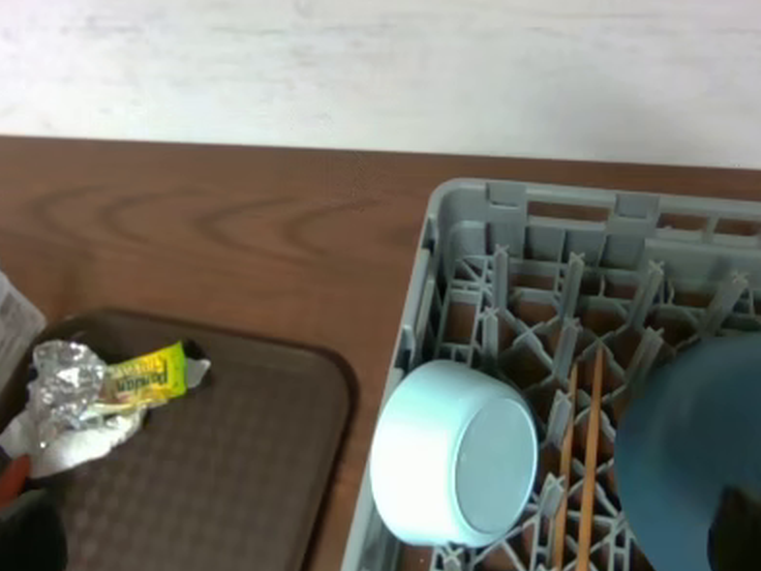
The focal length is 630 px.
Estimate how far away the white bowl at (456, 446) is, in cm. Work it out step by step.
Physical span ~ 10.5 cm
Edge pixels: (432, 544), (475, 371)
Span in pixels = sqrt((475 - 432)**2 + (544 - 371)**2) = 178 px
Distance from the camera = focal length * physical span / span in pixels = 630 * 10.5 / 178 = 37.2 cm
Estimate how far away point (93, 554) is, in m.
0.471
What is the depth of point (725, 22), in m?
0.463
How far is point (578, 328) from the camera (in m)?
0.461
